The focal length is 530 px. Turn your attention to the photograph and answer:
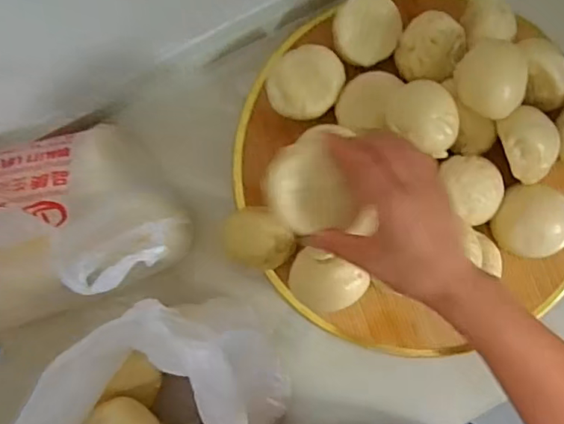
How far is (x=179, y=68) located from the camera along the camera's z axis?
0.606 m

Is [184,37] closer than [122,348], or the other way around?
[122,348]

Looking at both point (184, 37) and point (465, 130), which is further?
point (184, 37)

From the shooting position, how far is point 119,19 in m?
0.579

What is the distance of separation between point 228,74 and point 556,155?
36.7 centimetres

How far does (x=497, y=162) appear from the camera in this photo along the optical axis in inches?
21.06

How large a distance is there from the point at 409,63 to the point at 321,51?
92 millimetres

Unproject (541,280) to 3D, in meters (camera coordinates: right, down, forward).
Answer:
(0.284, 0.075, 0.545)

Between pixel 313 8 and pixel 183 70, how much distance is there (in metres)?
0.160

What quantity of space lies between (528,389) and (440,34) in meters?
0.356

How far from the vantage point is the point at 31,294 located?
1.923 ft

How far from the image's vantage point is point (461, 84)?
52.0 centimetres

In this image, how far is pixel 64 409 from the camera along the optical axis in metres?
0.475

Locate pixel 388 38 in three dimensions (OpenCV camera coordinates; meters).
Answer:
(0.114, -0.183, 0.564)

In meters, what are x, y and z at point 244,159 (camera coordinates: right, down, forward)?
(-0.038, -0.057, 0.606)

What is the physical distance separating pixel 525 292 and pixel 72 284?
1.441 feet

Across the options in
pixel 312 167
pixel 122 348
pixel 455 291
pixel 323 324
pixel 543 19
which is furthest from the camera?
pixel 543 19

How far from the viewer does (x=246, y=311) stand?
534 millimetres

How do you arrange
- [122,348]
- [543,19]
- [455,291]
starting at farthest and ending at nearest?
[543,19] > [122,348] > [455,291]

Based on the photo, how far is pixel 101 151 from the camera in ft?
1.875

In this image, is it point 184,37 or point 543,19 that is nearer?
point 184,37

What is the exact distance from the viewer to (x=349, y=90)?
1.855ft

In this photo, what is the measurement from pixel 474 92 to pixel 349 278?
8.82 inches
